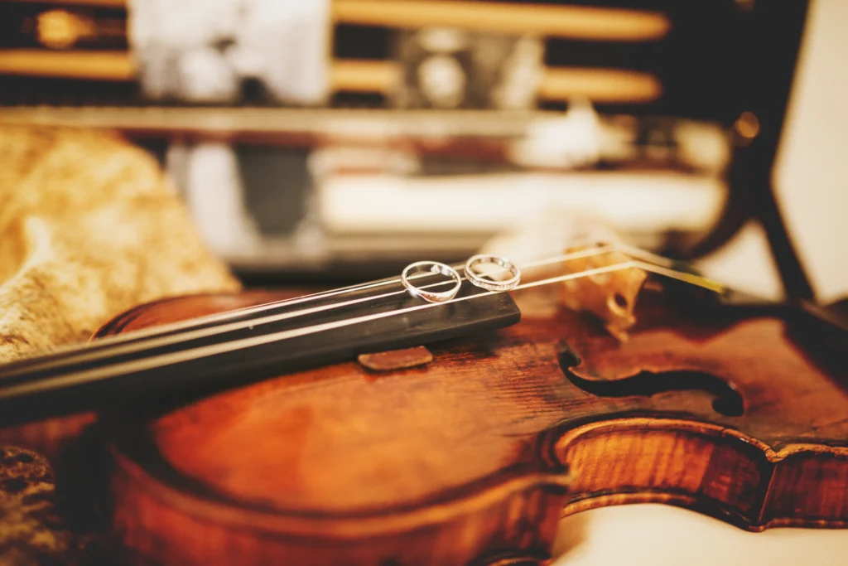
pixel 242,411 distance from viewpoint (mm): 158
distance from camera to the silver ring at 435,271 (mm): 209
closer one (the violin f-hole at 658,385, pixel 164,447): pixel 164,447
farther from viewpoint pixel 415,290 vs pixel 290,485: pixel 415,290
